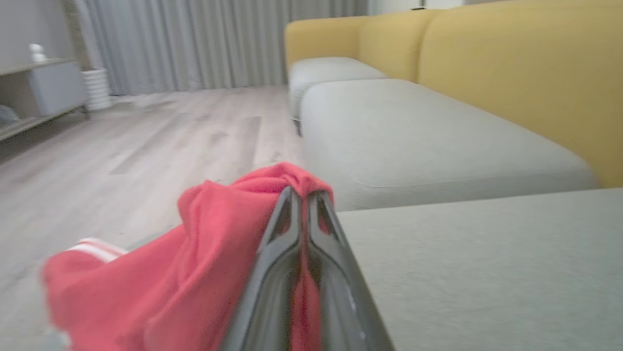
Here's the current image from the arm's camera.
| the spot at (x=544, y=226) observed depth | 39 cm. |
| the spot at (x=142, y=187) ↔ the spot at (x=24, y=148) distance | 131 cm. |
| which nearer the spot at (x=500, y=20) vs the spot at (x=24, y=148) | The spot at (x=500, y=20). |
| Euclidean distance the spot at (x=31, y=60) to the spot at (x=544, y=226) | 330 cm. |
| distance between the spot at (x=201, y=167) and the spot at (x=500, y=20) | 138 cm. |
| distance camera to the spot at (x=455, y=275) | 32 cm. |
